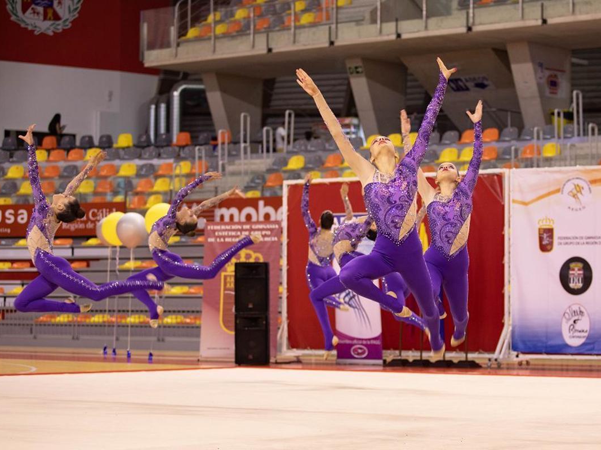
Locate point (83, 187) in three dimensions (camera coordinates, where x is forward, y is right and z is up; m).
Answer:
(22.44, -4.55, 0.78)

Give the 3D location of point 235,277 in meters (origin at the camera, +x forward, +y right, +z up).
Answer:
(13.29, -0.81, -0.65)

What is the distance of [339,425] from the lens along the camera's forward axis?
6.06m

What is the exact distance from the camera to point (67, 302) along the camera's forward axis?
498 inches

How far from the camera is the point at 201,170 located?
2130 cm

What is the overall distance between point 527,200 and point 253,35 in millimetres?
12256

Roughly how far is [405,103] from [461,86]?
230 centimetres

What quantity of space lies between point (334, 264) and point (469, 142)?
6573 mm

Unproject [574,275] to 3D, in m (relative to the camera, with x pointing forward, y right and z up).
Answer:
(12.50, 3.20, -0.60)

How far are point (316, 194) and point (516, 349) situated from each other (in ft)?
11.5

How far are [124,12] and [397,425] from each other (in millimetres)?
23804

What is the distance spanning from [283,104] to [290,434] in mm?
24028

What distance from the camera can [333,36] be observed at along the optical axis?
2272 cm

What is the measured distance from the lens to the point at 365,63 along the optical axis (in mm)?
24027

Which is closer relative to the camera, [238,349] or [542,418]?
[542,418]

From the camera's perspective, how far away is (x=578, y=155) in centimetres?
1797

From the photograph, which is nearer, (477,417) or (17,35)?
(477,417)

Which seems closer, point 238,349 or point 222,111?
point 238,349

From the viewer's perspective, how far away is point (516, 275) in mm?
12727

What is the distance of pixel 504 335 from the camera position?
12602 millimetres

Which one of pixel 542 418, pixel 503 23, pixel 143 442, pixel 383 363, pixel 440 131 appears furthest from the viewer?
pixel 440 131

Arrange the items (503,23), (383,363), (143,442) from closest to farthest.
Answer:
(143,442) < (383,363) < (503,23)

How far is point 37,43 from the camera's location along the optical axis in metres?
27.7
